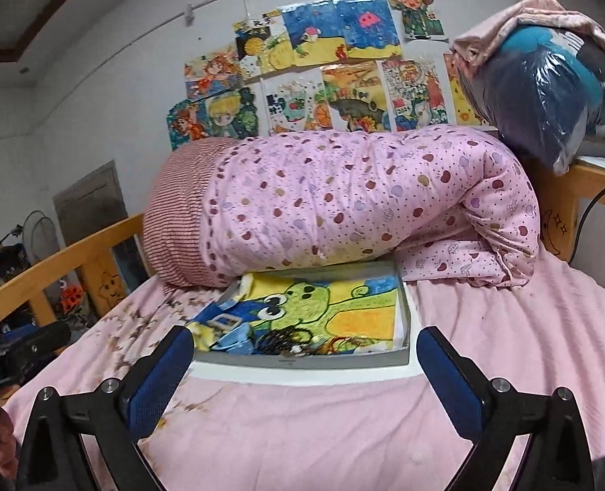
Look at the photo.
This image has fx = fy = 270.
| line length the point at (x=361, y=308) to the point at (x=341, y=124) (millimeters) | 903 |
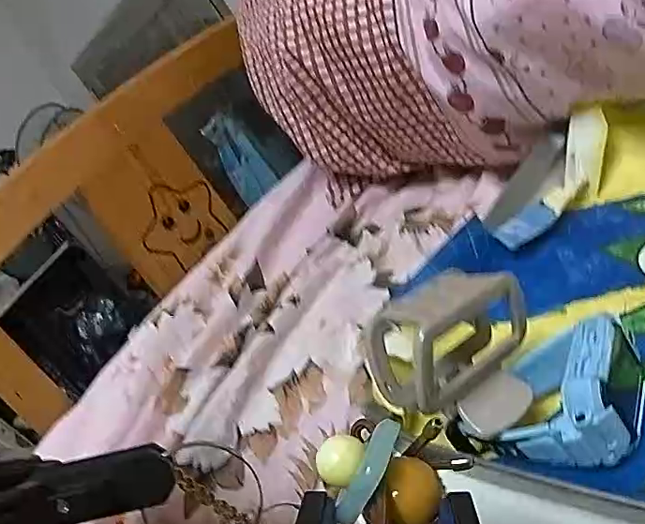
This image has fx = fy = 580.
| line length the point at (x=139, y=24) to the point at (x=36, y=146) (millimeters) | 615 |
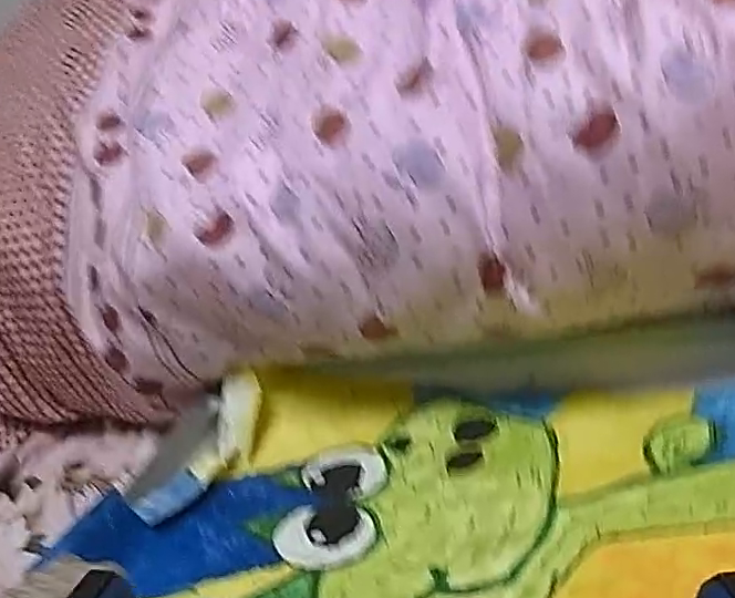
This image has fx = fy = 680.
| line length the point at (x=546, y=436) to the point at (x=704, y=49) (millimeters) | 195 |
